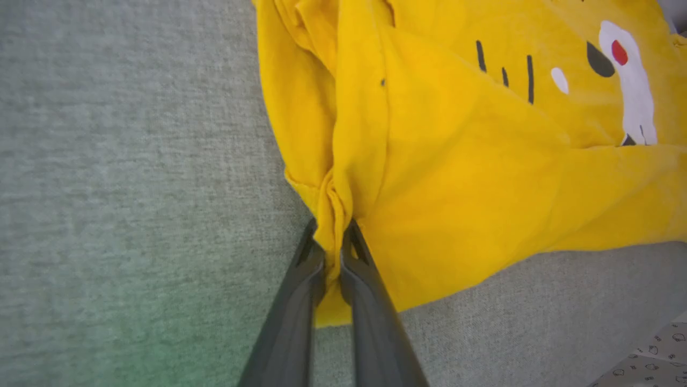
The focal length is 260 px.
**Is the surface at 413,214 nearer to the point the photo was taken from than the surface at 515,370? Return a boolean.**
True

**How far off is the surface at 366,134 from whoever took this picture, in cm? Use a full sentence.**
The depth of the surface at 366,134 is 8 cm.

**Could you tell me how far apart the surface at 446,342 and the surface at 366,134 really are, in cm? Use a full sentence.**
The 3D distance between the surface at 446,342 and the surface at 366,134 comes to 10 cm.

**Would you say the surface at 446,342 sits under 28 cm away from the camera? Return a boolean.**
True

